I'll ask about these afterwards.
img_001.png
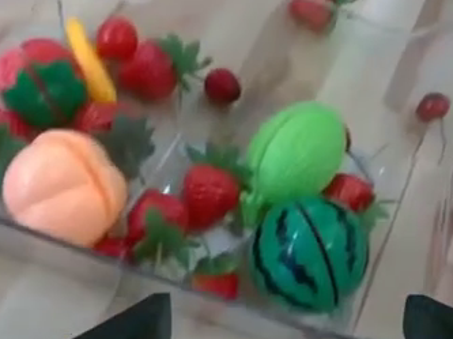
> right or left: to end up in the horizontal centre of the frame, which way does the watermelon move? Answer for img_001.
left
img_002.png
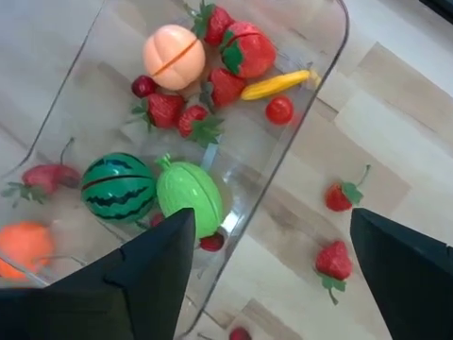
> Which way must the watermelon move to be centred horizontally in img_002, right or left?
right
